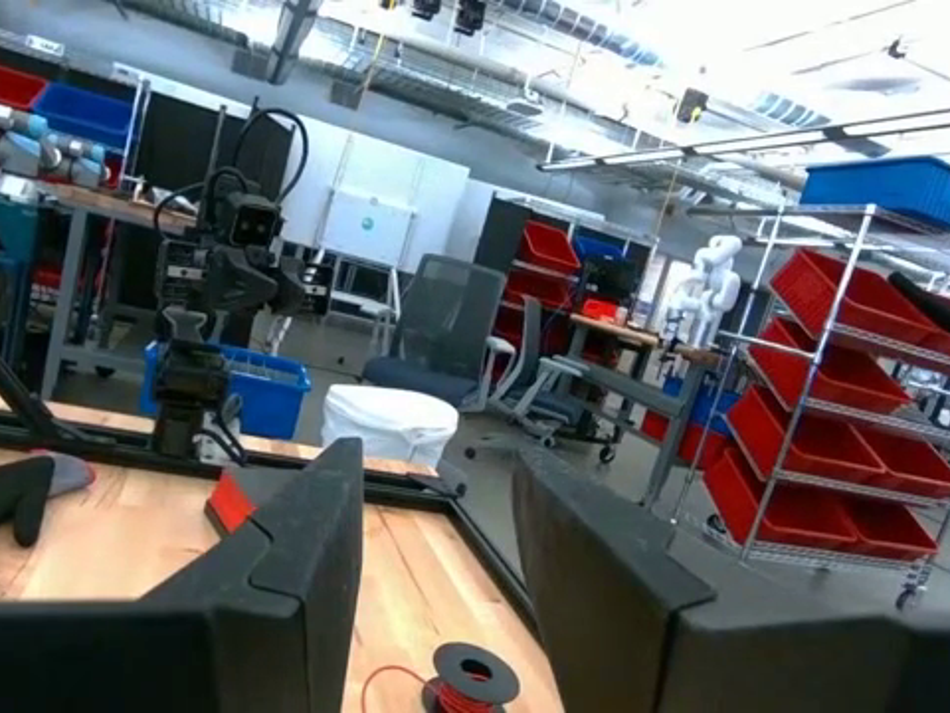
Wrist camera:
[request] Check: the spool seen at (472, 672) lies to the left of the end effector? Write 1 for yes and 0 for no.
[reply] 0
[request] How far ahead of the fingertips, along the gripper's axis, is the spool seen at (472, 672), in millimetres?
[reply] 277
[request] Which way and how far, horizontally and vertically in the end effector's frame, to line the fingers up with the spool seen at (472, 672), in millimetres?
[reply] 58 to the right / 339 down
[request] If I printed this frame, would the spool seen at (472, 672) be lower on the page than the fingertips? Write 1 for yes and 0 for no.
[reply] 1
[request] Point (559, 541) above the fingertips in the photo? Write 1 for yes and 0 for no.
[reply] 0
